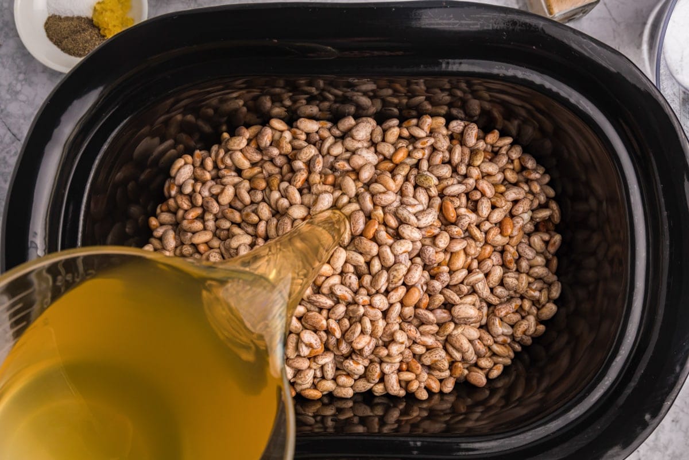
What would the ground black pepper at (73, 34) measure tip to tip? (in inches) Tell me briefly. It's 1.3 inches long.
